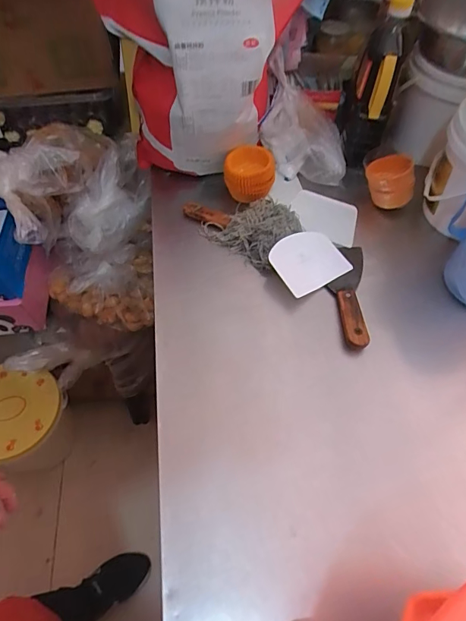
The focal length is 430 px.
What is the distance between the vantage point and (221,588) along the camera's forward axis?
17.94 inches

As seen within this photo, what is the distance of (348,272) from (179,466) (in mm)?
385

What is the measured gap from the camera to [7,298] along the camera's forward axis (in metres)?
0.872

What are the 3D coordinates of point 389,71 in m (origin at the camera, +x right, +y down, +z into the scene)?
(0.250, -0.381, 0.683)

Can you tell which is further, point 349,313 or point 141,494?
point 141,494

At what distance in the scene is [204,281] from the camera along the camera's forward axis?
67.6 cm

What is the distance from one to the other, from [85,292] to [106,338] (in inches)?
4.59

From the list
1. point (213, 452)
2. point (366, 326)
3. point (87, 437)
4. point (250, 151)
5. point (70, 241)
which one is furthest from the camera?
point (87, 437)

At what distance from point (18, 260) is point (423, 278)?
73.0cm

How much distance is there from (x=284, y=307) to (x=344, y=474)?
0.254 meters

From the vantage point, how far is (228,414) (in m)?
0.577

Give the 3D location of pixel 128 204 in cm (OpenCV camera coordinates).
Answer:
(-21.4, -21.7, 87.7)

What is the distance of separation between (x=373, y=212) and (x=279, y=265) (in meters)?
0.236

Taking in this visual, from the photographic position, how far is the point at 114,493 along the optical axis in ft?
4.331

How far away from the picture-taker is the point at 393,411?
22.52 inches

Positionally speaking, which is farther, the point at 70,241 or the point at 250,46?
the point at 70,241

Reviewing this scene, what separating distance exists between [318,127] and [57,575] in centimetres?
137.8

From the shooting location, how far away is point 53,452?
1.305 meters

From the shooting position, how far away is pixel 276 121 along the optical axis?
2.358 ft

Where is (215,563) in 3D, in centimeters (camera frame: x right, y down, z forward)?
(-1.9, 27.6, 46.7)

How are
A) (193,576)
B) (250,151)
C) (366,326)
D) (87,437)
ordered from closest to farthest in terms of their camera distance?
(193,576) < (366,326) < (250,151) < (87,437)

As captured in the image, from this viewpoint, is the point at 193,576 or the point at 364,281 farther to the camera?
the point at 364,281

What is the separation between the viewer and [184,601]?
445mm
